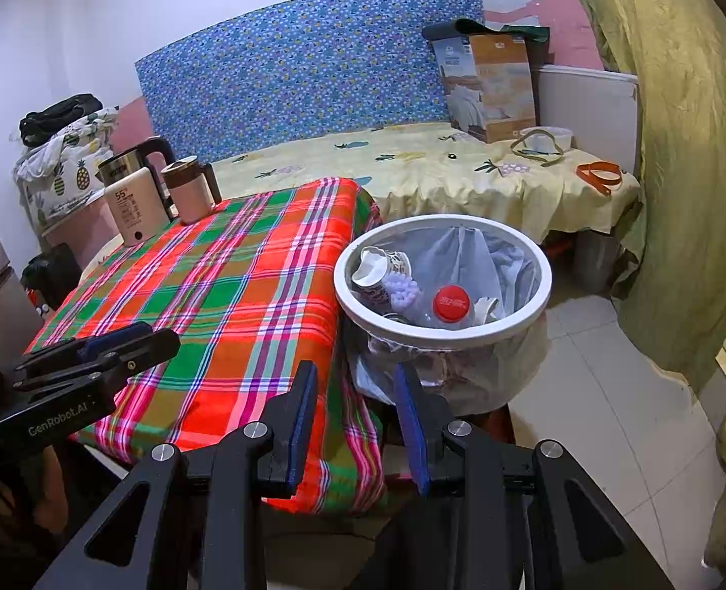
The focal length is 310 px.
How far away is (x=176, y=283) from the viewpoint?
15.06 inches

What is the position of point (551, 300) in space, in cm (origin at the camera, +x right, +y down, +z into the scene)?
(66.2, 2.0, 95.3)

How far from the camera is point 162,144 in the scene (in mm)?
531

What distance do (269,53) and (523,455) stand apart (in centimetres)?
176.1

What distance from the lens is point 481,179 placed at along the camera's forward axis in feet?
2.378

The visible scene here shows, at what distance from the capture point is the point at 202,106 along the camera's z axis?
129.7cm

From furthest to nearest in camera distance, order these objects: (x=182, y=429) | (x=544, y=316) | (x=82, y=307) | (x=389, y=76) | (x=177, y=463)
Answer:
1. (x=389, y=76)
2. (x=82, y=307)
3. (x=544, y=316)
4. (x=182, y=429)
5. (x=177, y=463)

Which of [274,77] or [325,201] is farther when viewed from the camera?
[274,77]

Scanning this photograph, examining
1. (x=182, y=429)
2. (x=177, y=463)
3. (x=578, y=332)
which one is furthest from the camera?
(x=578, y=332)

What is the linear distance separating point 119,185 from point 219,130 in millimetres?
1147

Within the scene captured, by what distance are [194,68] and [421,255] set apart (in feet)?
5.489

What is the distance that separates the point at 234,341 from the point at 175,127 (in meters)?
1.719

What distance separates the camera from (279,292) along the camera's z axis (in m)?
0.327

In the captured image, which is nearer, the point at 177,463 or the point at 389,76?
the point at 177,463

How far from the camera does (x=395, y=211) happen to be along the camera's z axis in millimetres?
732

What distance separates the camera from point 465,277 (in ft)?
1.395

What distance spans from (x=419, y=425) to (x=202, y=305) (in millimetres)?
321

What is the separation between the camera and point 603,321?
0.833 m

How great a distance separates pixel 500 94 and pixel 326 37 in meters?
0.889

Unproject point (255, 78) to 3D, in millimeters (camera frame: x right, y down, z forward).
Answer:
(-541, -1118, 1255)

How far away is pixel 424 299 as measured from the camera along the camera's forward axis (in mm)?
300

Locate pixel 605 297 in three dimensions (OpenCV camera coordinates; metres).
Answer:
(0.916, 0.008, 0.912)

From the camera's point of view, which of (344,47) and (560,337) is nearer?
(560,337)
